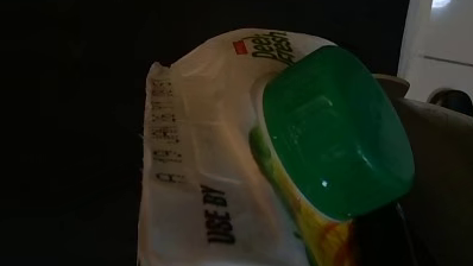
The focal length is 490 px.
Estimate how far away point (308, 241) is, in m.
0.071
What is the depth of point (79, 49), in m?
0.448
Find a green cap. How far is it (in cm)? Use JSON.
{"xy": [332, 122], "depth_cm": 6.8}
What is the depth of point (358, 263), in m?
0.073
